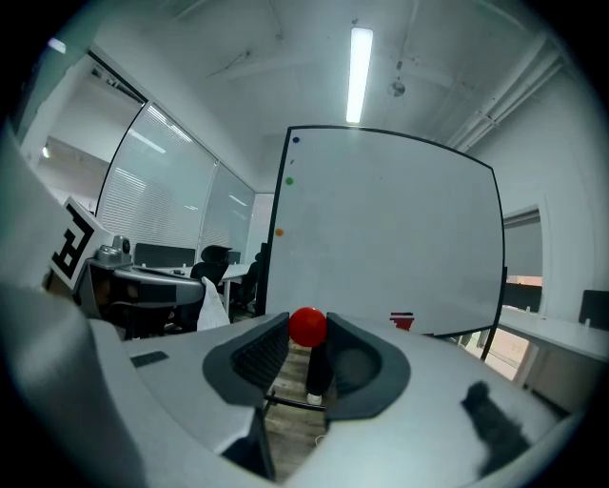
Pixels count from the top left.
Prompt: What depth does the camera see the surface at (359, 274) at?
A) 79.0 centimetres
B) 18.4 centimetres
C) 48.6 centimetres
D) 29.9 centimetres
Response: C

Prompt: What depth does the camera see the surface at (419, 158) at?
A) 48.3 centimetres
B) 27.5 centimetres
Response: A

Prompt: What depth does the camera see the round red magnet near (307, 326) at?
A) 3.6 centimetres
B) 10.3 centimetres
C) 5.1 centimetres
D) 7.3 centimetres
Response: B

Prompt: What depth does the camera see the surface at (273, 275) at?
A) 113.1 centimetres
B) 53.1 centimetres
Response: B

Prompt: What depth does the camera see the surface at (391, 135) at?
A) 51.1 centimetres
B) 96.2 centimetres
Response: A

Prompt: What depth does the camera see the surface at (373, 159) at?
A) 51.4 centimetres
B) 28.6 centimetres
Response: A

